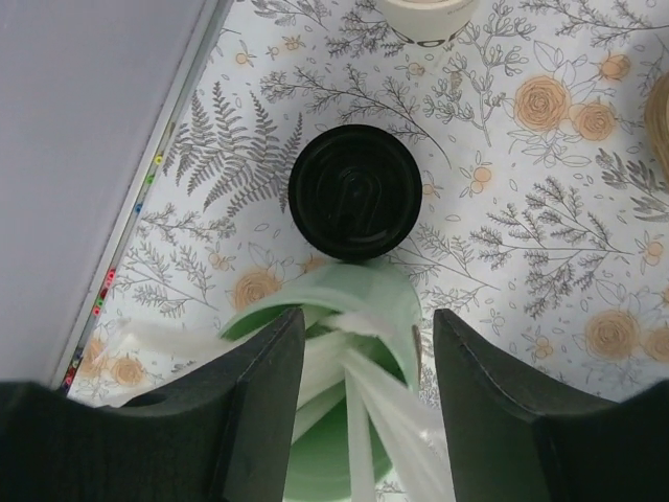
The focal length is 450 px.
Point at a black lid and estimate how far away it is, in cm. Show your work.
Position in the image: (354, 178)
Edge pixels: (308, 240), (403, 144)
Span in pixels = sqrt((403 - 308)^2 + (240 - 144)^2) = 135 px
Actual span: about 9.0 cm
Depth = focal length * actual span / span in pixels = 450 * 9.0 / 135 = 30.0 cm
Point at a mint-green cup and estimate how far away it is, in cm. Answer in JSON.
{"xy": [324, 468], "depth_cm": 23.0}
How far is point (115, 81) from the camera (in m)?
0.334
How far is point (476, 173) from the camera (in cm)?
33.9
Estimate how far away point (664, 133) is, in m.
0.263
